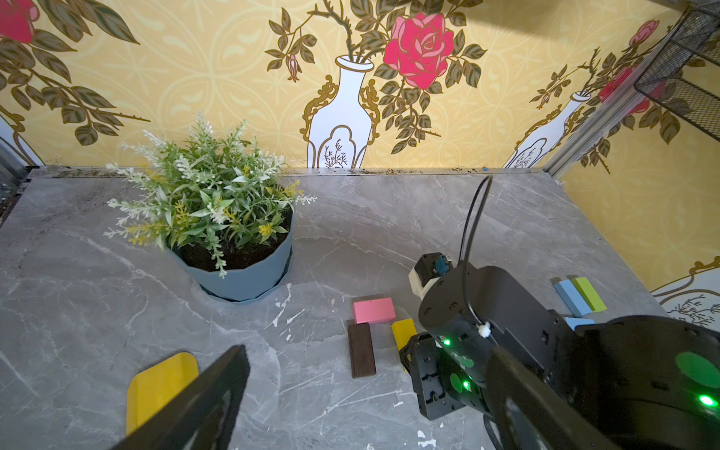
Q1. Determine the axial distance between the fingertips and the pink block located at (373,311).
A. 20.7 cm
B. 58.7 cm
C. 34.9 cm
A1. A

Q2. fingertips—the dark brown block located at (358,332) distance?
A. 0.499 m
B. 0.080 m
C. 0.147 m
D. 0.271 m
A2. D

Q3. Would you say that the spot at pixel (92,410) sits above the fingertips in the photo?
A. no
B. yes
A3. A

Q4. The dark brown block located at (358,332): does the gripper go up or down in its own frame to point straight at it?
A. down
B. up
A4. A

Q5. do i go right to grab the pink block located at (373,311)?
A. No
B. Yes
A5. B

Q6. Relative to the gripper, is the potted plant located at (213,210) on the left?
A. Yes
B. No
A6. A

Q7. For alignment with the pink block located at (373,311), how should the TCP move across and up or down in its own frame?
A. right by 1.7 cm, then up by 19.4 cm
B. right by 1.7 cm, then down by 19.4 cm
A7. B

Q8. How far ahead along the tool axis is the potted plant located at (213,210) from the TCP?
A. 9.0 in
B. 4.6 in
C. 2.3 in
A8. B

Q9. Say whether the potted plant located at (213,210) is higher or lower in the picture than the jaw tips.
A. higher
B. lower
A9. A

